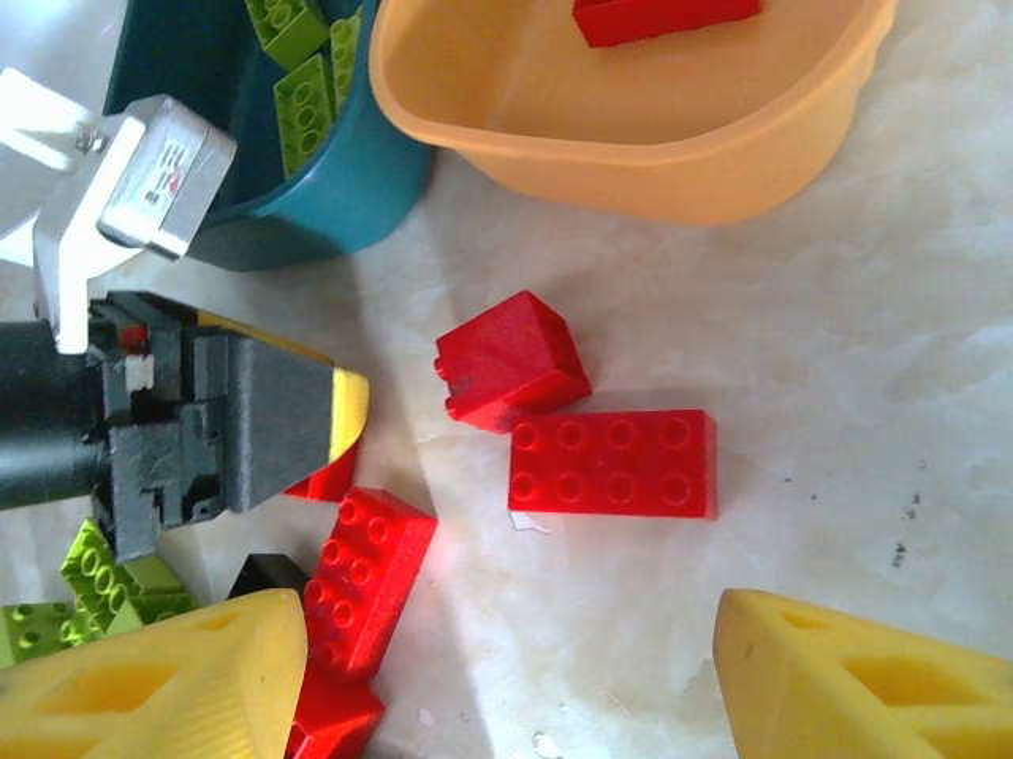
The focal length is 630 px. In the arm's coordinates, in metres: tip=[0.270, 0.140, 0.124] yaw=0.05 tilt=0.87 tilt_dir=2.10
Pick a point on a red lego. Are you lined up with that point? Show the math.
Red lego: at (508, 364)
Going straight down, the gripper lands at: (690, 596)
Offset right in the image ≈ -0.043 m
Offset up in the image ≈ 0.071 m
Image right, in the arm's axes = (cos(yaw), sin(yaw)) = (cos(0.05), sin(0.05)) = (0.999, 0.050)
Image up, in the arm's axes = (-sin(yaw), cos(yaw)) = (-0.050, 0.999)
Move = offset right × image right + offset up × image up = -0.043 × (0.999, 0.050) + 0.071 × (-0.050, 0.999) = (-0.047, 0.069) m
New position = tip + move = (0.270, 0.140) + (-0.047, 0.069) = (0.223, 0.209) m
Length of the move = √((-0.047)² + 0.069²) = 0.083 m
Lined up (within 0.02 m)? 0.083 ≥ 0.02, so no
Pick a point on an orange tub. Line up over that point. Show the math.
Orange tub: at (603, 106)
Going straight down, the gripper lands at: (690, 596)
Offset right in the image ≈ -0.015 m
Offset up in the image ≈ 0.180 m
Image right, in the arm's axes = (cos(yaw), sin(yaw)) = (cos(0.05), sin(0.05)) = (0.999, 0.050)
Image up, in the arm's axes = (-sin(yaw), cos(yaw)) = (-0.050, 0.999)
Move = offset right × image right + offset up × image up = -0.015 × (0.999, 0.050) + 0.180 × (-0.050, 0.999) = (-0.024, 0.179) m
New position = tip + move = (0.270, 0.140) + (-0.024, 0.179) = (0.246, 0.319) m
Length of the move = √((-0.024)² + 0.179²) = 0.181 m
Already lined up (within 0.02 m)? 0.181 ≥ 0.02, so no
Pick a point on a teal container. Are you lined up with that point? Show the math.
Teal container: at (192, 51)
Going straight down, the gripper lands at: (690, 596)
Offset right in the image ≈ -0.228 m
Offset up in the image ≈ 0.278 m
Image right, in the arm's axes = (cos(yaw), sin(yaw)) = (cos(0.05), sin(0.05)) = (0.999, 0.050)
Image up, in the arm's axes = (-sin(yaw), cos(yaw)) = (-0.050, 0.999)
Move = offset right × image right + offset up × image up = -0.228 × (0.999, 0.050) + 0.278 × (-0.050, 0.999) = (-0.242, 0.266) m
New position = tip + move = (0.270, 0.140) + (-0.242, 0.266) = (0.028, 0.406) m
Length of the move = √((-0.242)² + 0.266²) = 0.360 m
Lined up (within 0.02 m)? 0.360 ≥ 0.02, so no
